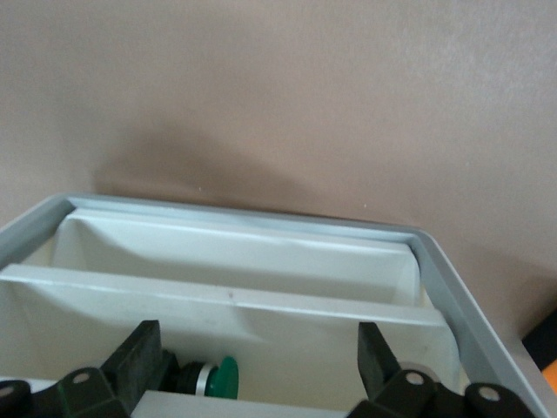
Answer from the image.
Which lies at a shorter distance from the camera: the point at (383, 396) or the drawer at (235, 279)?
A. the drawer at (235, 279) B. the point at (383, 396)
B.
